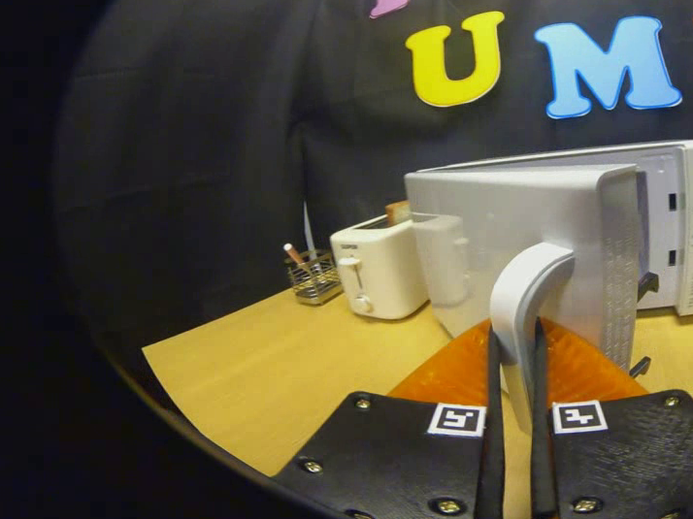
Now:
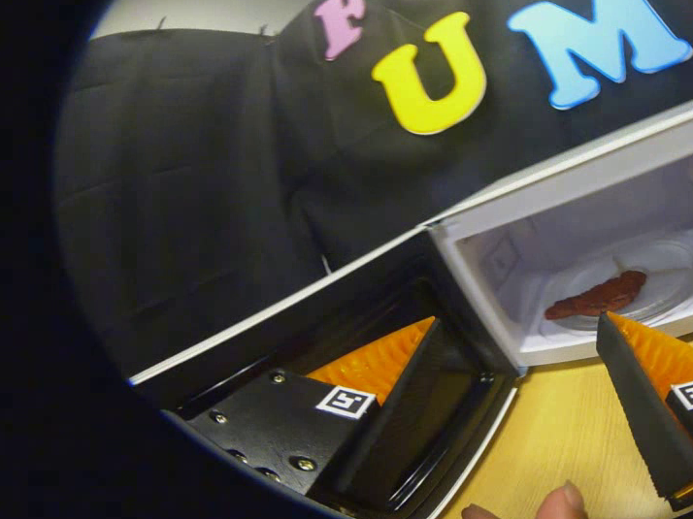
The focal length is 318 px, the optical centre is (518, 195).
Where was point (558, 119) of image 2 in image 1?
[547, 125]
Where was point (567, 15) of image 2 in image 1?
[587, 40]
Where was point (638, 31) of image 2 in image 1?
[641, 71]
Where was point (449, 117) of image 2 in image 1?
[458, 97]
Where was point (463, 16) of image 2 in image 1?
[499, 16]
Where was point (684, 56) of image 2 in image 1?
[672, 103]
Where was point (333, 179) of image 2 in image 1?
[336, 124]
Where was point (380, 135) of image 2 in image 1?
[394, 95]
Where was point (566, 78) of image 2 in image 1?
[566, 93]
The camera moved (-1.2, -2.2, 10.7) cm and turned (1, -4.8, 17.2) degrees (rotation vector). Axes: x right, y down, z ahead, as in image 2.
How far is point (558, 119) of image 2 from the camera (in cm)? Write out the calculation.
In image 1: (547, 125)
Lens distortion: too large to triangulate
Estimated depth: about 65.0 cm
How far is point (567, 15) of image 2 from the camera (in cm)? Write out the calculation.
In image 1: (587, 40)
Lens distortion: too large to triangulate
Estimated depth: about 60.4 cm
